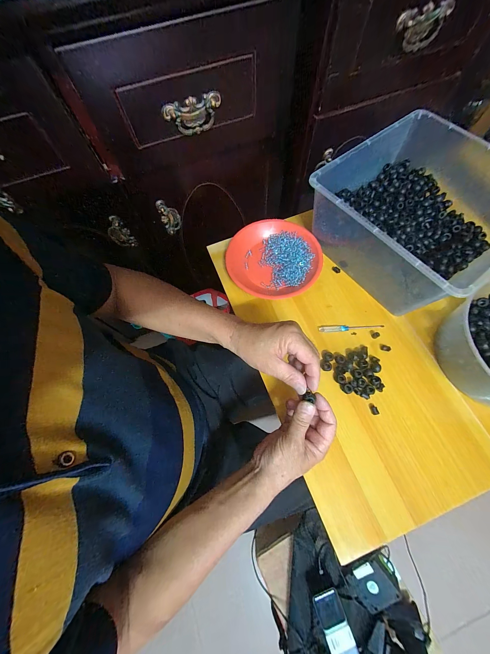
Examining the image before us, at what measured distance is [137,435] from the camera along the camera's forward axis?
0.271 m

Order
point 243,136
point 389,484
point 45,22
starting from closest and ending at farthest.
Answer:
point 45,22 < point 389,484 < point 243,136

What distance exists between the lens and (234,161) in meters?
0.486

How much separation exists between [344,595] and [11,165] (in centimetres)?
102.4

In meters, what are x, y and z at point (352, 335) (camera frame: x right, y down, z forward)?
(0.206, 0.016, 0.443)

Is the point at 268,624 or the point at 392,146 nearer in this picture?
the point at 392,146

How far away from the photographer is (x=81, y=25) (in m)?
0.254

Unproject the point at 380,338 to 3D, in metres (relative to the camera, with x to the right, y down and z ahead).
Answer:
(0.258, 0.021, 0.438)

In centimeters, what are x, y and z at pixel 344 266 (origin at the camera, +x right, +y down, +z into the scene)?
(21.3, -12.9, 49.5)

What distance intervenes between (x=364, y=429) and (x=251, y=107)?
58.3 cm

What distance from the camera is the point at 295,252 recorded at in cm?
49.8

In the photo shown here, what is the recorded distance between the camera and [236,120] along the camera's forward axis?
15.70 inches

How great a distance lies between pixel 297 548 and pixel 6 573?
0.618 meters

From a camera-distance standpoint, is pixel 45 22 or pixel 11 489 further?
pixel 45 22

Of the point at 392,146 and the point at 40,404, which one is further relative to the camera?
the point at 392,146

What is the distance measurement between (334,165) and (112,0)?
0.353m

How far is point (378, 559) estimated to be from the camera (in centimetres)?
49.9

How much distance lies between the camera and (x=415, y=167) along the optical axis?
1.701ft

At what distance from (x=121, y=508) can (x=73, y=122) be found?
0.509m

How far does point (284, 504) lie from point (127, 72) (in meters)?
0.758

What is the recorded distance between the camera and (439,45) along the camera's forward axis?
1.250 feet

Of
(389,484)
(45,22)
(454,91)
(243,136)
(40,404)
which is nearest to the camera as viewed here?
(40,404)

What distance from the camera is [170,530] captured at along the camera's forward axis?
0.308 metres
